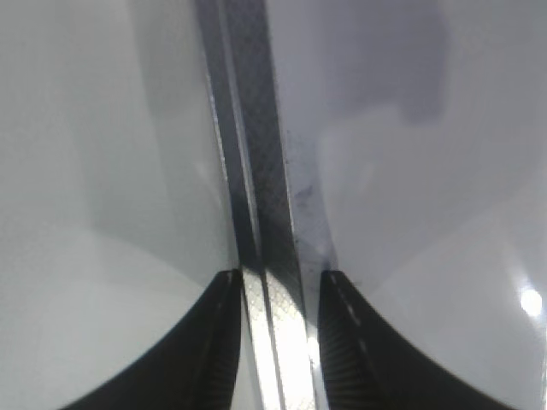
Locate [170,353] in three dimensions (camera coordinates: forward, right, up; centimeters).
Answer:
(7.7, -1.9, -3.0)

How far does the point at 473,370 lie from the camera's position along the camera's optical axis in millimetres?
145

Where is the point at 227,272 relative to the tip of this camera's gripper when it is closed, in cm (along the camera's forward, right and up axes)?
(-0.7, -1.5, 1.0)

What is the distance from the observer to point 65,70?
105 mm

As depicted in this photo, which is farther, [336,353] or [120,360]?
[120,360]

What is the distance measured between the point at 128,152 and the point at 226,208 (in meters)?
0.03

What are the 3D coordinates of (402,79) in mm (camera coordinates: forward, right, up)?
(113, 34, 30)

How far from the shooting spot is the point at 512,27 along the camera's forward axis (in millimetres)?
114

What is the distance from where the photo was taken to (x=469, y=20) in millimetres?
111

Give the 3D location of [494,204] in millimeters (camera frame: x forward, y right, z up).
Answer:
(130, 68, -4)

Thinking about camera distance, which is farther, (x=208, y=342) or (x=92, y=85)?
(x=92, y=85)

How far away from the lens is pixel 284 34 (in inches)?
4.13

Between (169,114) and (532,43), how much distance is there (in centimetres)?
10.1

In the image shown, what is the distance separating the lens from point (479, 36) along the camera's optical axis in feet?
0.37

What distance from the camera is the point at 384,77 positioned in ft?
0.37

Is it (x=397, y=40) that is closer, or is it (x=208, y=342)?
(x=208, y=342)

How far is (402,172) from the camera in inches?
4.79

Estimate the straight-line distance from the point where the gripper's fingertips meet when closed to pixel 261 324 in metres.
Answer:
0.01

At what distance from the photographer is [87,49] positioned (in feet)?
0.34

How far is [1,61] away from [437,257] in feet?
0.43

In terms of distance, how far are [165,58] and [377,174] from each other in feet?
0.21

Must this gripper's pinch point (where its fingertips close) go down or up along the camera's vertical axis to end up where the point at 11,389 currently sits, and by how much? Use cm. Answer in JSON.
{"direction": "down", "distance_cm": 2.6}

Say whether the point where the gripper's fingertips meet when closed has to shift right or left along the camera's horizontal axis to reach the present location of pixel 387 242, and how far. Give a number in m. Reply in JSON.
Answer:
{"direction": "right", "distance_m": 0.032}

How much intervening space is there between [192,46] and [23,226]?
0.07m
